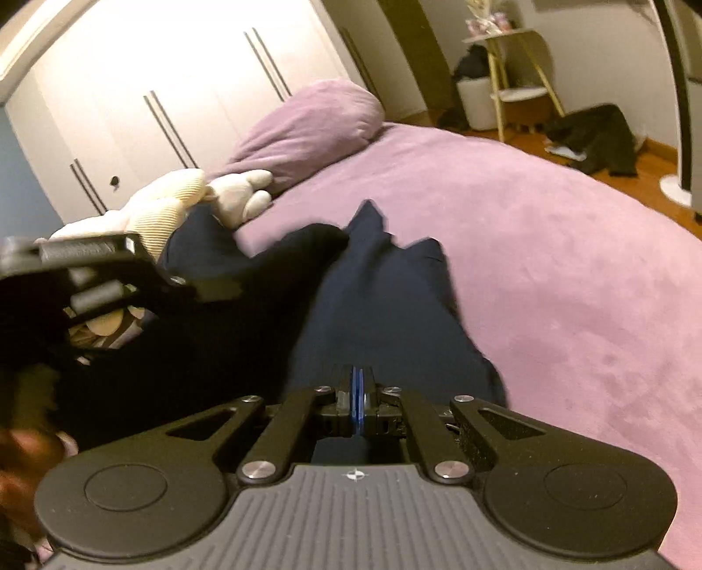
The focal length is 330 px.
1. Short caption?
Dark cloth on a bed in a bedroom
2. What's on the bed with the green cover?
The bed cover is pink, not green; dark cloth is on it.
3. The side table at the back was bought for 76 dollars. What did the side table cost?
The side table cost 76 dollars.
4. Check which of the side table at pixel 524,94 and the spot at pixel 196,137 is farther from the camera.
the spot at pixel 196,137
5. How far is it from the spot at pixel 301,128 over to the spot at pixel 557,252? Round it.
77 cm
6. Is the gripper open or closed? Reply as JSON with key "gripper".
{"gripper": "closed"}
